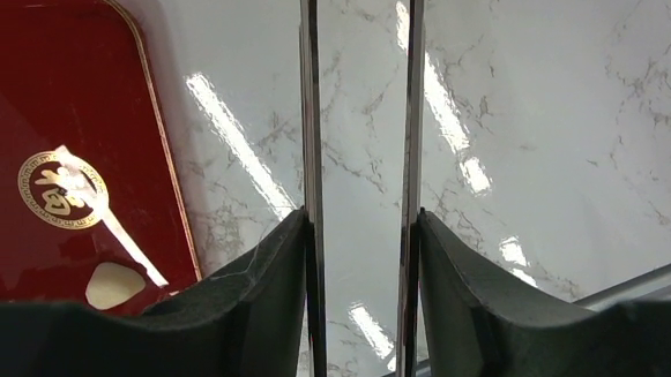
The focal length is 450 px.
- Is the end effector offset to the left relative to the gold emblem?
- No.
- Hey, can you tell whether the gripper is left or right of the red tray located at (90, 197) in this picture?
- Right.
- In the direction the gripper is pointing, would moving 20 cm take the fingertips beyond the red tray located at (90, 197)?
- Yes.
